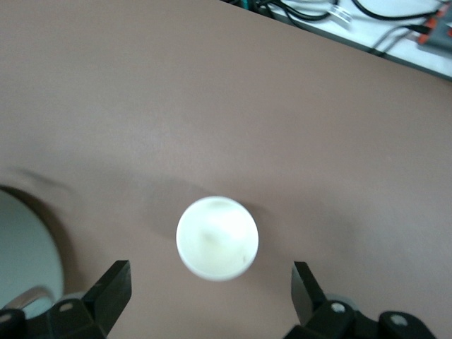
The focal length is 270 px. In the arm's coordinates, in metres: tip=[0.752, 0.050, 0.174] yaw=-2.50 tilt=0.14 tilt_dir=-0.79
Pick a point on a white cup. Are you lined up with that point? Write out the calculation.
White cup: pixel (217, 236)
Spot straight below the gripper: (220, 239)
Offset right in the image ~ -0.003 m
Offset up in the image ~ 0.002 m
Image right, in the arm's axes = (cos(yaw), sin(yaw)) = (cos(-2.50), sin(-2.50)) = (-0.801, -0.598)
Image up, in the arm's axes = (-sin(yaw), cos(yaw)) = (0.598, -0.801)
Move = offset right * image right + offset up * image up = -0.003 * (-0.801, -0.598) + 0.002 * (0.598, -0.801) = (0.004, 0.000) m
Target = tip + move = (0.752, 0.050) + (0.004, 0.000) = (0.756, 0.050) m
Distance to move = sqrt(0.004**2 + 0.000**2) = 0.004 m
Lined up (within 0.02 m)? 0.004 < 0.02, so yes
